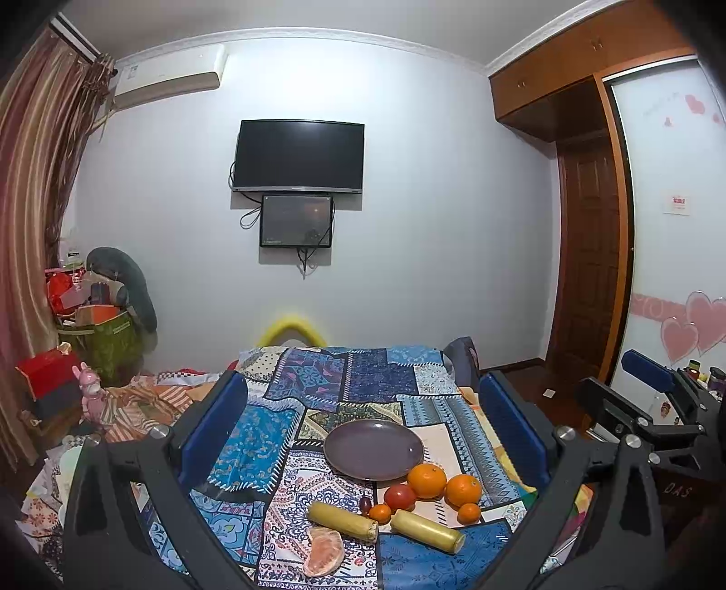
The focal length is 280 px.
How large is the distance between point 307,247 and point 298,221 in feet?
0.49

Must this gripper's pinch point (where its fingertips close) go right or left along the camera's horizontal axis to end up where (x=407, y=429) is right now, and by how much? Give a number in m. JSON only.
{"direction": "right", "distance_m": 0.092}

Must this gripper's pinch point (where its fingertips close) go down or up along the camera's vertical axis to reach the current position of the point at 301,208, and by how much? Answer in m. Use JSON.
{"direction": "up", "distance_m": 0.480}

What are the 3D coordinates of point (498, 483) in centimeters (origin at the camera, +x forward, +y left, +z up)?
(37.4, -24.4, -34.6)

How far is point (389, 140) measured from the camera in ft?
5.02

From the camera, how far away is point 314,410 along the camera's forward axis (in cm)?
62.2

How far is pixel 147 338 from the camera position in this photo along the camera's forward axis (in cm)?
135.6

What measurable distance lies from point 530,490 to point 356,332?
4.549 feet

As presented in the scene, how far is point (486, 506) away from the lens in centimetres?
32.6

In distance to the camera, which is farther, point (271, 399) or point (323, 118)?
point (323, 118)

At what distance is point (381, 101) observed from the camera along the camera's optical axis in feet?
4.84

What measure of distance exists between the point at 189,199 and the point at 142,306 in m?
0.68

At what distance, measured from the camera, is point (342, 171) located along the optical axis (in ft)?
4.73

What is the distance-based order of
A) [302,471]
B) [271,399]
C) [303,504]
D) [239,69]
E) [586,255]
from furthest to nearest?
[586,255]
[239,69]
[271,399]
[302,471]
[303,504]

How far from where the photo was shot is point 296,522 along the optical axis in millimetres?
298

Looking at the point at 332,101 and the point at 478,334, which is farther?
the point at 478,334

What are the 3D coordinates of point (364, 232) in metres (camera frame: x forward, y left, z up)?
(1.590, 0.000, 0.348)

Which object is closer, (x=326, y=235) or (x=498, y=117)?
(x=326, y=235)

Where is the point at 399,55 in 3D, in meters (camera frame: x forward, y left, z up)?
(1.431, -0.253, 1.671)

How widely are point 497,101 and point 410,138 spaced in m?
0.88

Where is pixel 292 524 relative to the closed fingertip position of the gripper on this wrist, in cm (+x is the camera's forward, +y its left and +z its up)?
(15.9, 10.3, -30.1)

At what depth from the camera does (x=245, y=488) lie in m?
0.34

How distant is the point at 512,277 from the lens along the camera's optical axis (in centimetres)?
189.0

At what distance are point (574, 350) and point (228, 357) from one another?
247.8 cm

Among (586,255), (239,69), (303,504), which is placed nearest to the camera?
(303,504)

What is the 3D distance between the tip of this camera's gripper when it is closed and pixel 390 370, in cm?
73.0

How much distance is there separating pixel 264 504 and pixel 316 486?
4.02 inches
